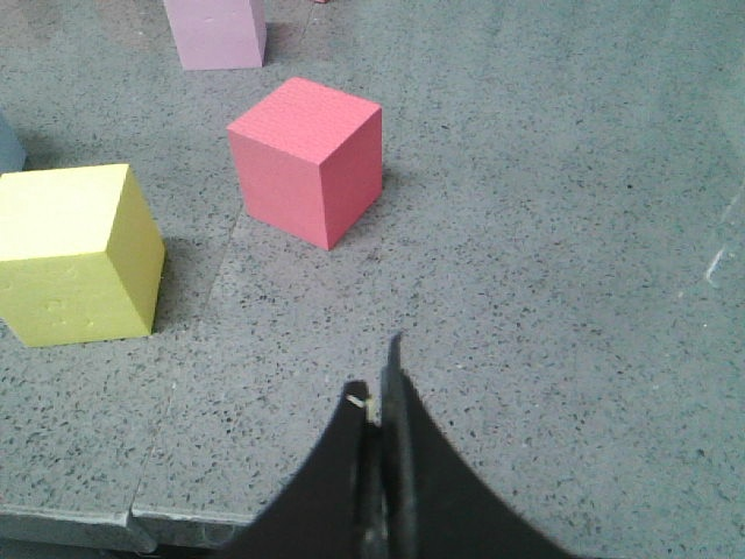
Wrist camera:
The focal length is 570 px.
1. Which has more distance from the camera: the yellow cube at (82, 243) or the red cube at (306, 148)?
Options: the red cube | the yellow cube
the red cube
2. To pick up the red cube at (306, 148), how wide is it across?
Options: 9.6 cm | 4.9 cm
9.6 cm
